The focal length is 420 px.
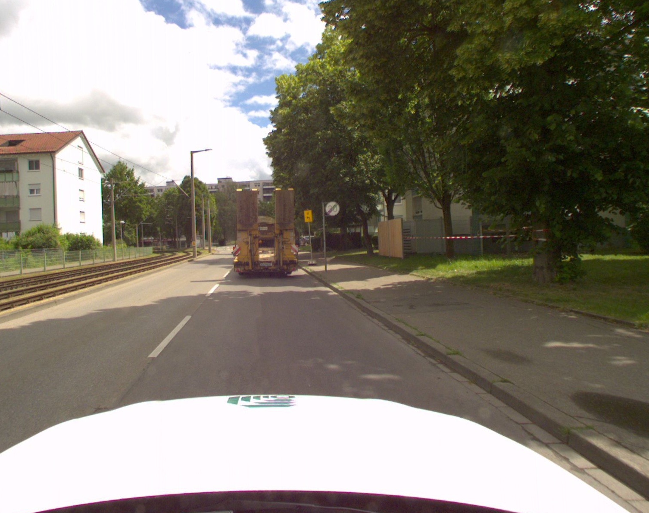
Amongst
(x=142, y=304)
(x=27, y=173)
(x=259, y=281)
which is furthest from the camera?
(x=27, y=173)

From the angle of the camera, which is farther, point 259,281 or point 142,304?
point 259,281

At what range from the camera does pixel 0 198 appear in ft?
132

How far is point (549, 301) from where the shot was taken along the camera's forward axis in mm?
8490

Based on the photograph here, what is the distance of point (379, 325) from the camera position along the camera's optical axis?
7523 millimetres

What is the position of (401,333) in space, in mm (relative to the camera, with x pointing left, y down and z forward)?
(-1143, 1193, 6968)

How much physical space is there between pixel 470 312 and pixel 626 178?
4.14m

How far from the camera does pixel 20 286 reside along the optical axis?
15.4 meters

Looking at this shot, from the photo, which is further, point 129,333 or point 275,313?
point 275,313

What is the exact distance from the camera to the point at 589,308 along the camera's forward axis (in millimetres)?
7694

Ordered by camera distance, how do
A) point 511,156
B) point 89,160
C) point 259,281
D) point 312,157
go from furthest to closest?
point 89,160
point 312,157
point 259,281
point 511,156

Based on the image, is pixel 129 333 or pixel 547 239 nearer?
pixel 129 333

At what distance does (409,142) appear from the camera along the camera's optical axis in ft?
56.5

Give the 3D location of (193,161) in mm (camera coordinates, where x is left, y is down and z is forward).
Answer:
(11937, -8438, 35811)

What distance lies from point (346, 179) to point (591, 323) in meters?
17.1

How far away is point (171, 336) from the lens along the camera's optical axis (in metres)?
6.49

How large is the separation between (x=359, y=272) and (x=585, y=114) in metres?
9.36

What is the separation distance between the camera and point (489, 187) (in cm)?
902

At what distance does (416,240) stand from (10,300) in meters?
17.5

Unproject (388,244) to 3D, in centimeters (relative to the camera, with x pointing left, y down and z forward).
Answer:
(-315, -67, 2288)

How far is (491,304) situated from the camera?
8.68 m

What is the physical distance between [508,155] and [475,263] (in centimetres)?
861

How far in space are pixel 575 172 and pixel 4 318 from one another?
11.5m
